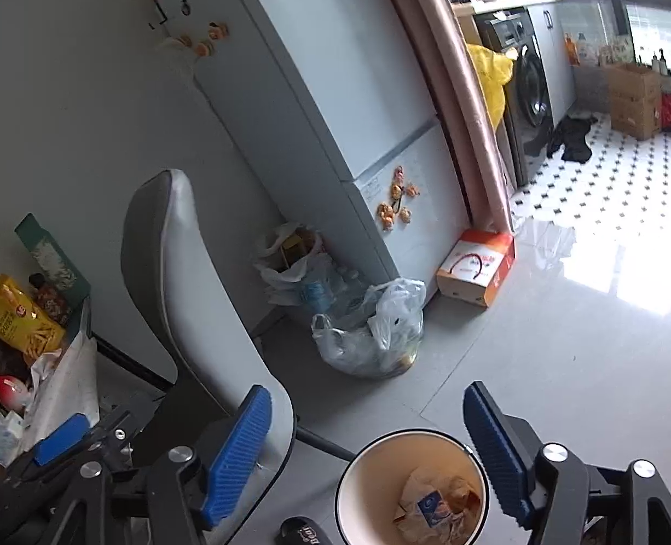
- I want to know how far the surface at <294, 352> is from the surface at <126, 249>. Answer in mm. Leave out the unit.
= 817
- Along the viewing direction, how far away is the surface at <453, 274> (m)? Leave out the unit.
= 1.114
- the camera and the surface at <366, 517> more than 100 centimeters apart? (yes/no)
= no
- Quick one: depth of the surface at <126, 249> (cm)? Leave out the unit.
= 67.6
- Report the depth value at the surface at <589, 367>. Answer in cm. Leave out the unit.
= 73.4
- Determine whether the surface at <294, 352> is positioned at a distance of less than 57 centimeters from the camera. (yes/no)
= no
